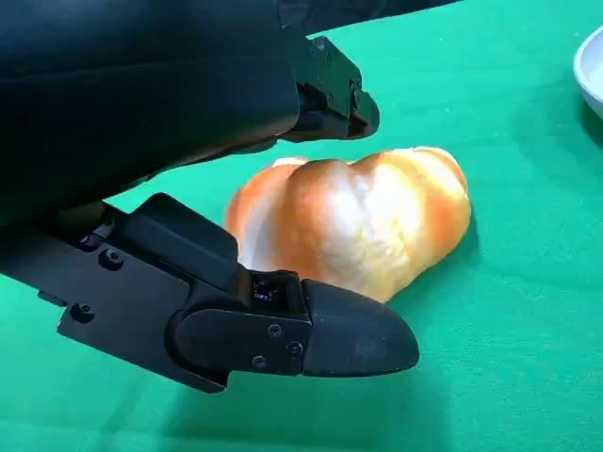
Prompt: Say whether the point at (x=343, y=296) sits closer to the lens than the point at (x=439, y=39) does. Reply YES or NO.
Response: YES

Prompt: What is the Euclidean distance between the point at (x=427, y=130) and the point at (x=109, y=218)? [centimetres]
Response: 22.1

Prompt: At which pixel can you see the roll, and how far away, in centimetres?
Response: (x=367, y=220), 15.0 cm

